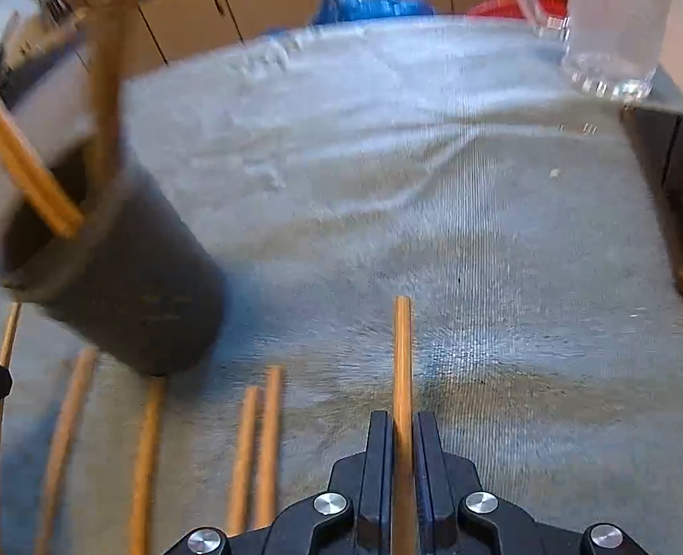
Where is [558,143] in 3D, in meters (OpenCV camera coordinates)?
(0.132, -0.088, 0.219)

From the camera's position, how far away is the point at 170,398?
0.185 meters

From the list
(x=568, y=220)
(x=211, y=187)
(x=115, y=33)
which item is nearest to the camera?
(x=115, y=33)

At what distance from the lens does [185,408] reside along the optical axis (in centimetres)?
18.0

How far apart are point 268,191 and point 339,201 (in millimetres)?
50

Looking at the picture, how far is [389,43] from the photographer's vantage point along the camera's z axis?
0.338 metres

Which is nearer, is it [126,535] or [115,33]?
[115,33]

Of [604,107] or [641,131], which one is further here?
[604,107]

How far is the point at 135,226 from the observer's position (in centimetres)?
13.6

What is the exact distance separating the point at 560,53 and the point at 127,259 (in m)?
0.364

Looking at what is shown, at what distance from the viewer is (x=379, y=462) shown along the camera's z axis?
0.310ft

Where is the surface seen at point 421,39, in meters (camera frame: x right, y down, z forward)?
(0.067, -0.227, 0.331)

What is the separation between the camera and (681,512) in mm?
97

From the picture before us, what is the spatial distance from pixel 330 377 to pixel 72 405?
16.5cm

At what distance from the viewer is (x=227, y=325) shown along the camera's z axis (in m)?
0.200

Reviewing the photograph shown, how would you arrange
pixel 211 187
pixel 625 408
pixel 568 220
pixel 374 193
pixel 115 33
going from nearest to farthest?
pixel 115 33, pixel 625 408, pixel 568 220, pixel 374 193, pixel 211 187

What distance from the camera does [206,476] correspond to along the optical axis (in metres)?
0.159

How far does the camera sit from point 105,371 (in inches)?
8.06

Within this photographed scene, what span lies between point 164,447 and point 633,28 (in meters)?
0.391

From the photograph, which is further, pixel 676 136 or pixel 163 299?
pixel 676 136

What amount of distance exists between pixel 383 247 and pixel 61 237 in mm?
147

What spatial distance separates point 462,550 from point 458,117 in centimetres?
25.2

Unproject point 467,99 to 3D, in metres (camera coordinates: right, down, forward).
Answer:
(0.085, -0.128, 0.259)
